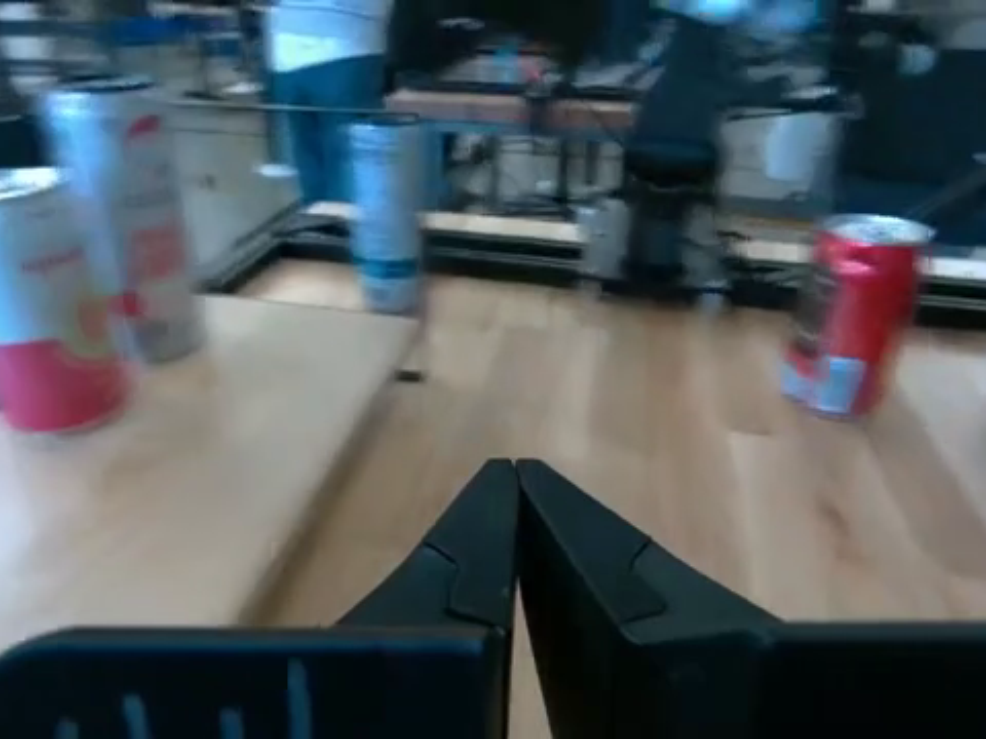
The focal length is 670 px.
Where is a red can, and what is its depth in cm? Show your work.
Position in the image: (859, 286)
Endpoints: (830, 412), (876, 217)
Span in the image = √((876 - 830)² + (412 - 217)²) = 200 px
Actual span ≈ 12.6 cm
Depth = focal length × actual span / span in the image = 670 × 12.6 / 200 = 42.2 cm
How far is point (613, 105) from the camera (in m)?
1.572
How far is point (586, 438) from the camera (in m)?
0.425
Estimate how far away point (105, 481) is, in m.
0.310
